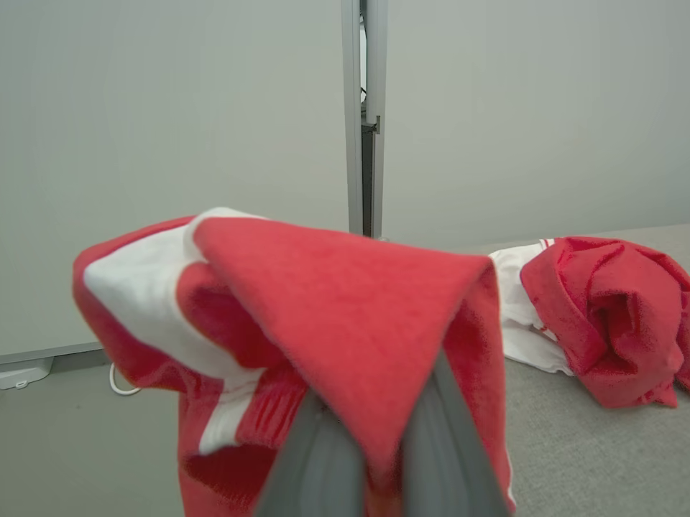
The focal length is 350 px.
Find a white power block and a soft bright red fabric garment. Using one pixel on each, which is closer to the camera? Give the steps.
White power block: pixel (14, 374), depth ≈ 68.9 cm
Soft bright red fabric garment: pixel (621, 304), depth ≈ 22.1 cm
Compare the depths: 22.1 < 68.9
Closer: soft bright red fabric garment
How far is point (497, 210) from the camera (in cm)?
82.8
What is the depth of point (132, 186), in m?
0.598
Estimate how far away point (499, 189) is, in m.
0.804
